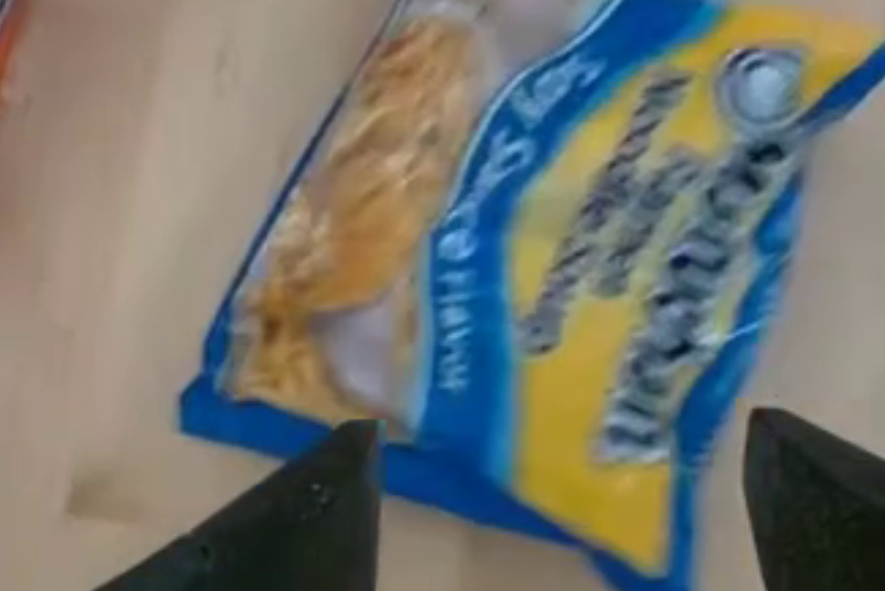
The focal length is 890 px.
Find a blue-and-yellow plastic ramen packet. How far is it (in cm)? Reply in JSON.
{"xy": [507, 292], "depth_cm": 17.9}
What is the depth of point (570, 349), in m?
0.17
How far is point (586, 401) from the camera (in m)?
0.17
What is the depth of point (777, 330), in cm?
21.5
